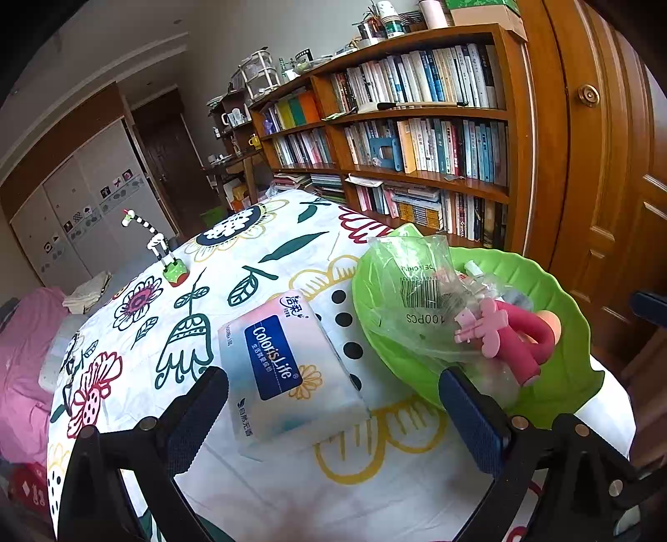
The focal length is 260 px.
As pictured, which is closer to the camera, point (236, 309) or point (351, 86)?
point (236, 309)

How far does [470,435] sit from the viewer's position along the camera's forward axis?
77mm

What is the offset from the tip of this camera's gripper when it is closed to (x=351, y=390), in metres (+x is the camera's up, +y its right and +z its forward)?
(-0.026, 0.010, 0.023)

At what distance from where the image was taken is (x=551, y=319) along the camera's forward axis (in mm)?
153

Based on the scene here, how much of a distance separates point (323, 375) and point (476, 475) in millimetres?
133

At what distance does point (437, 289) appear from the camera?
0.581ft

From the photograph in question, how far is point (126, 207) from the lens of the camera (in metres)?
2.413

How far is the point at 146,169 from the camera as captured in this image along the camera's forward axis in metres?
2.410

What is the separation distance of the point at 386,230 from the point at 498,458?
0.334m

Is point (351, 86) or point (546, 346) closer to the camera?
point (546, 346)

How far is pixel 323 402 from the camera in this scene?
0.148 meters

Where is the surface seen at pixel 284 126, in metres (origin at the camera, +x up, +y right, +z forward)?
(1.068, -0.324, 1.373)

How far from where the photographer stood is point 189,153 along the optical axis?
159.54 inches

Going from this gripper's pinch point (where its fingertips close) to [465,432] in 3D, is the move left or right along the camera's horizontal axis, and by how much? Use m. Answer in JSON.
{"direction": "right", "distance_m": 0.051}

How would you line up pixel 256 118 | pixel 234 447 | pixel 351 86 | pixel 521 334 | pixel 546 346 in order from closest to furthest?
pixel 546 346 → pixel 521 334 → pixel 234 447 → pixel 351 86 → pixel 256 118

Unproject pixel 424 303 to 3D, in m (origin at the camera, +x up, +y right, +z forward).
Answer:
(-0.007, 0.065, 0.181)

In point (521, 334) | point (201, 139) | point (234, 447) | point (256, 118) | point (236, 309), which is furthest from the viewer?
point (201, 139)

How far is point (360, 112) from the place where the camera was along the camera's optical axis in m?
0.813

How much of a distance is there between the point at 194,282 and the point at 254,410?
31.1 centimetres

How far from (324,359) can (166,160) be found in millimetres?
5638

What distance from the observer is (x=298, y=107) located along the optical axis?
116.1cm

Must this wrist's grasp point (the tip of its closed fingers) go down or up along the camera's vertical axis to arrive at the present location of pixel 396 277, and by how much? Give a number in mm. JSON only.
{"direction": "up", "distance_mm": 48}

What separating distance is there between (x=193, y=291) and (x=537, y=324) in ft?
1.419

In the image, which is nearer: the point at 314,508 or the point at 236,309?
the point at 314,508

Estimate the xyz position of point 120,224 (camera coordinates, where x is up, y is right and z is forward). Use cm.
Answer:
(92.3, -286.0, 243.0)

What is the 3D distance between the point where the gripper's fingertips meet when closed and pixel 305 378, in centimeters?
4.2

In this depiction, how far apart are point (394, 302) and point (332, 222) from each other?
0.827 feet
